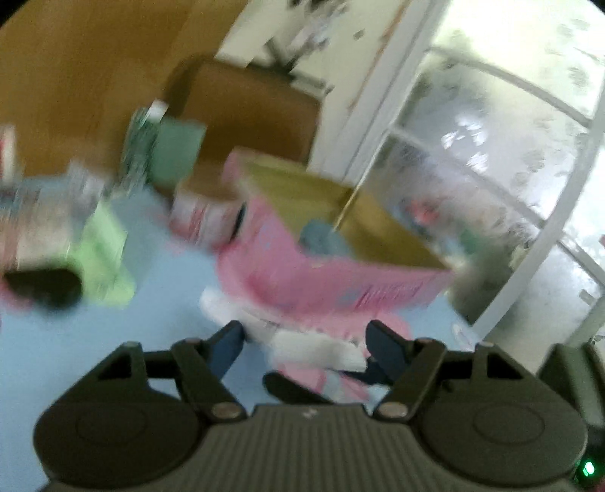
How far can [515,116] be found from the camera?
429mm

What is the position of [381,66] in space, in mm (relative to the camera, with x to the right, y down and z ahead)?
(187, -503, 594)

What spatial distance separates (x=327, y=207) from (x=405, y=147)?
0.879ft

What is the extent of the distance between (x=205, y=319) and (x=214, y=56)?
0.431 m

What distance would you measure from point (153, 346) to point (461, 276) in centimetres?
60.4

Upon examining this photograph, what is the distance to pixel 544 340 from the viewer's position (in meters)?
0.419

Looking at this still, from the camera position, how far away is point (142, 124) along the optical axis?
318 millimetres

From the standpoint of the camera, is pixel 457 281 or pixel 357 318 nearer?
pixel 357 318

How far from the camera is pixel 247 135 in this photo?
0.493 m

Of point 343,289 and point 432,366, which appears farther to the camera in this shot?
point 343,289

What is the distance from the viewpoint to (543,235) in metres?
0.401

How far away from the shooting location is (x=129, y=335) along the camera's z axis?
0.542 ft

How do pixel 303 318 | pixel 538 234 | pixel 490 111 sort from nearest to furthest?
pixel 303 318, pixel 538 234, pixel 490 111

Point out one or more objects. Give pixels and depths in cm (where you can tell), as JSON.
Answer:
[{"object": "green cloth", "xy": [106, 257], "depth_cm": 21.1}, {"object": "pink biscuit tin", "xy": [333, 280], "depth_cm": 25.3}, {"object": "light blue worktop", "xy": [95, 341], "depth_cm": 14.4}, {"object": "small round tin", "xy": [200, 220], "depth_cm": 27.8}, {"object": "white wipes pack", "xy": [314, 346]}]

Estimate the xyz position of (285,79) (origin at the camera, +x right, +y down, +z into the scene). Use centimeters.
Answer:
(-5.0, -36.3, 48.6)

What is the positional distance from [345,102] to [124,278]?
64.8cm

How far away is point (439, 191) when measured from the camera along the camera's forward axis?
58.7 cm

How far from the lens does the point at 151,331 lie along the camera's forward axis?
178 millimetres
